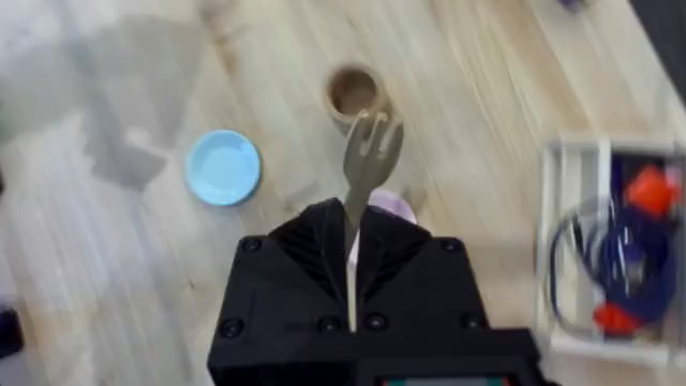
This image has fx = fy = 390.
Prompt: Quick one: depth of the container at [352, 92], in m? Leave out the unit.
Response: 0.396

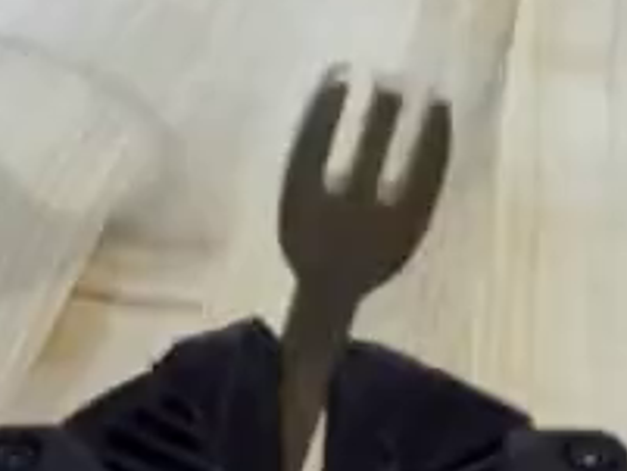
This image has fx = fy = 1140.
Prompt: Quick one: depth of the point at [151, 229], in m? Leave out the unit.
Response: 0.421

